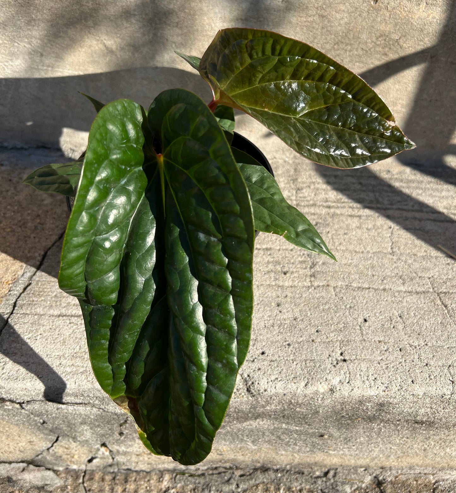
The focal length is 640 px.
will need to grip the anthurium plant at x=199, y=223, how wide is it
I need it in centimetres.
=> ~21.3cm.
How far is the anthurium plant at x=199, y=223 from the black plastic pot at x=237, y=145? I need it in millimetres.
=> ~181mm.
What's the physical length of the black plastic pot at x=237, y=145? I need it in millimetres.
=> ~153mm.
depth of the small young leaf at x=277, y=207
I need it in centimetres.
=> ~39.7cm.
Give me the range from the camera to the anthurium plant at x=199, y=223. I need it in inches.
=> ~12.9in.
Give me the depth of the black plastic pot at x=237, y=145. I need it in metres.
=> ~0.495m.
